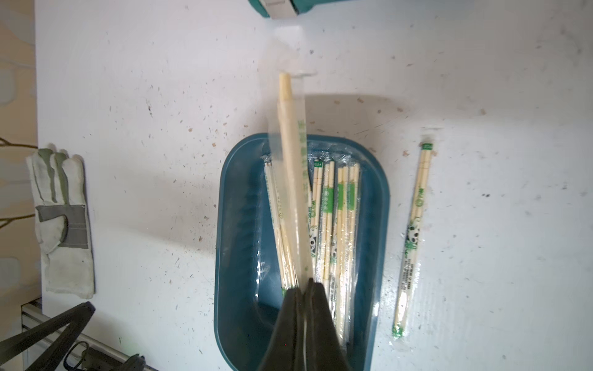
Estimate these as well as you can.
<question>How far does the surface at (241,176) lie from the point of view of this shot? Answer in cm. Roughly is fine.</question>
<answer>roughly 24 centimeters</answer>
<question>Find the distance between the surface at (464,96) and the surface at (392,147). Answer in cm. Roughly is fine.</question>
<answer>roughly 8 centimeters</answer>
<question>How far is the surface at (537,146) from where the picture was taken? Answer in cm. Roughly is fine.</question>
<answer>roughly 19 centimeters</answer>
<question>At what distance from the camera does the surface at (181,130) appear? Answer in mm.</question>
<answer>roughly 299 millimeters</answer>
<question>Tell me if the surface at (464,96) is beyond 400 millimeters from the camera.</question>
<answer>no</answer>
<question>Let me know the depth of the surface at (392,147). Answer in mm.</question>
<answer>roughly 226 millimeters</answer>
